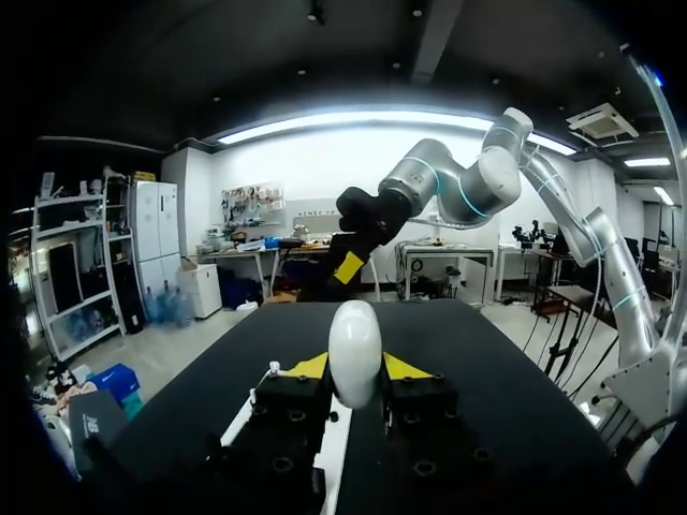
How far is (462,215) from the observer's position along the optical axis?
15.11 inches

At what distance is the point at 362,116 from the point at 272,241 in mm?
1990

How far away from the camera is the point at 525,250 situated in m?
2.322

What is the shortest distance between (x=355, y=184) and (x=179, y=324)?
2.932 m

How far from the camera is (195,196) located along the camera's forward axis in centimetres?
281.1

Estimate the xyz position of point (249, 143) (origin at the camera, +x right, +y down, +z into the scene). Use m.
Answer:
(-1.790, -2.074, 2.956)

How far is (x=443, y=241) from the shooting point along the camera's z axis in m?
2.656

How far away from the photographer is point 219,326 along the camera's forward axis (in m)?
2.102

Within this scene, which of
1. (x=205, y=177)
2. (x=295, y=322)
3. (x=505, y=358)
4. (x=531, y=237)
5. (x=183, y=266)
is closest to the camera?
(x=505, y=358)

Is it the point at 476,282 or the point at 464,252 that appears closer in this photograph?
the point at 464,252

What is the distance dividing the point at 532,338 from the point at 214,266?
3659mm

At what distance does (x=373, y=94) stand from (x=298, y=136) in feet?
4.191

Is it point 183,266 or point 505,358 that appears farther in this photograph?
point 183,266

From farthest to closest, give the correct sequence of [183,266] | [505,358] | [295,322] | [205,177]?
[205,177], [183,266], [295,322], [505,358]

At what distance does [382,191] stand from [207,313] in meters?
2.738

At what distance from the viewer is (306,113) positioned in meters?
2.338

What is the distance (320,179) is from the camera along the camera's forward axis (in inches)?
117.64

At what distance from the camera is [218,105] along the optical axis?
2292 mm

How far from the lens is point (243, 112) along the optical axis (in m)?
2.366

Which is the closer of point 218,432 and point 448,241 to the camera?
point 218,432

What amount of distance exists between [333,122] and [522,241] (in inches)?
121.65

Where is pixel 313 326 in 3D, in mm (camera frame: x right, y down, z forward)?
(-116, 145, 560)

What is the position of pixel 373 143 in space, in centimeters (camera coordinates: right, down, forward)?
(19.2, -179.8, 284.3)
